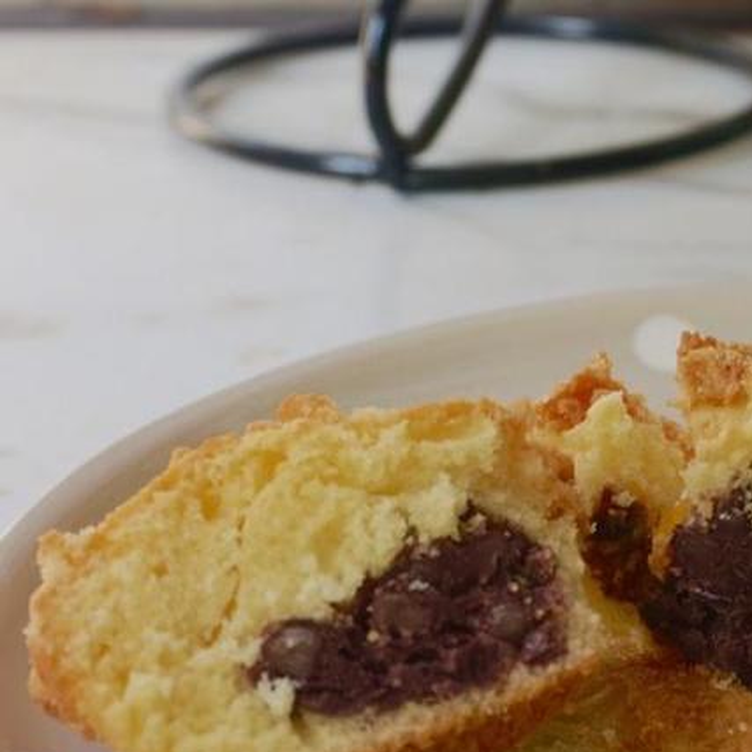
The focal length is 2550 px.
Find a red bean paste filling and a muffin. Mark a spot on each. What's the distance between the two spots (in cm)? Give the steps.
Red bean paste filling: at (425, 626), depth ≈ 28.6 cm
Muffin: at (324, 613), depth ≈ 28.5 cm
Offset in the image plane ≈ 1.1 cm
Depth offset = 28.6 - 28.5 = 0.1 cm
Distance = √(offset in the image plane² + depth offset²) = √(1.1² + 0.1²) = 1.1 cm
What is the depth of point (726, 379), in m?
0.305
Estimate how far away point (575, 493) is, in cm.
29.9
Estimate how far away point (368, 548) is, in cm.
28.8
